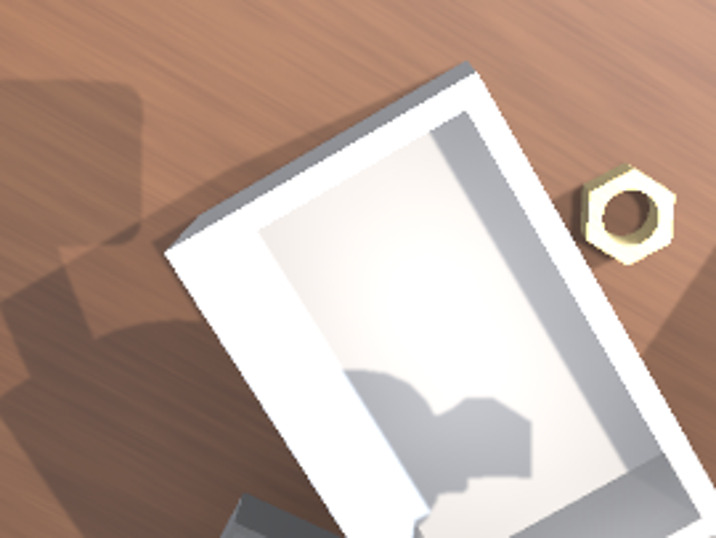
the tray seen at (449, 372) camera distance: 26.3 cm
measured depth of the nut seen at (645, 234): 24.9 cm
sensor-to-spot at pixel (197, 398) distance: 27.0 cm
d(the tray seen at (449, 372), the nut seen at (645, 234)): 5.6 cm
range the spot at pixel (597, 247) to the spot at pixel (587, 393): 3.5 cm
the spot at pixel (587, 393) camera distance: 26.2 cm
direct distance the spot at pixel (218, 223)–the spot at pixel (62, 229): 5.7 cm
